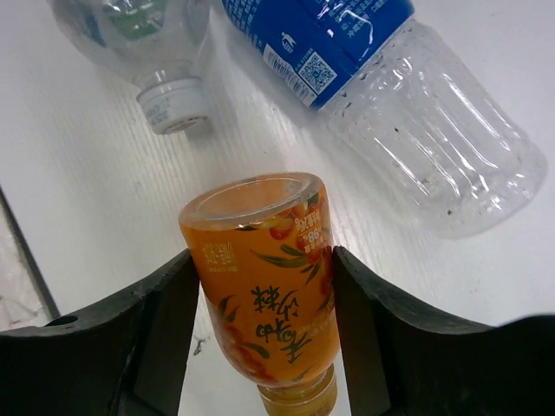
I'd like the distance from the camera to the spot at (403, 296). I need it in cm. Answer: Maybe 9.1 centimeters.
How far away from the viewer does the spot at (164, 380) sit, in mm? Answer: Approximately 94 millimeters.
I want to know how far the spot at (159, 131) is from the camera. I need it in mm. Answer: Maybe 159 millimeters.
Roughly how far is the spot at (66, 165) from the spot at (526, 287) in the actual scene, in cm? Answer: It's about 29.3 centimeters.
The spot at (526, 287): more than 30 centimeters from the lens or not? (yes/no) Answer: No.
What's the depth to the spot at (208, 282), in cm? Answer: 13.1 centimeters or so.
